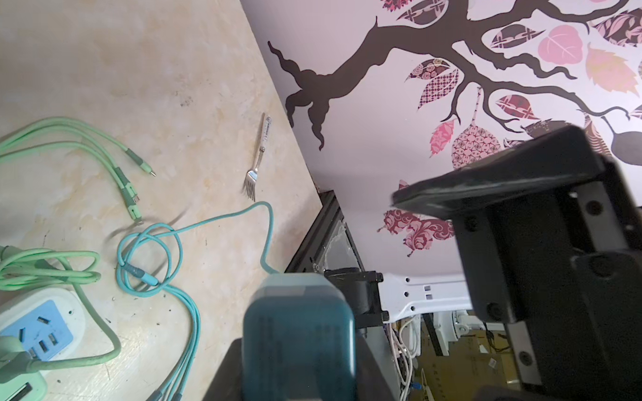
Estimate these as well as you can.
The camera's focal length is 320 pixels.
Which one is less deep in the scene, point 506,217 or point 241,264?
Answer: Point 506,217, it seems.
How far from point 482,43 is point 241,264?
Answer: Straight line: 0.541 m.
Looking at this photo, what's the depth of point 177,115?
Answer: That's 0.388 m.
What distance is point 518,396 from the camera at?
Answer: 0.145 m.
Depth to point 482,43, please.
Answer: Roughly 0.570 m.
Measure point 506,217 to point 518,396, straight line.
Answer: Just about 0.073 m.
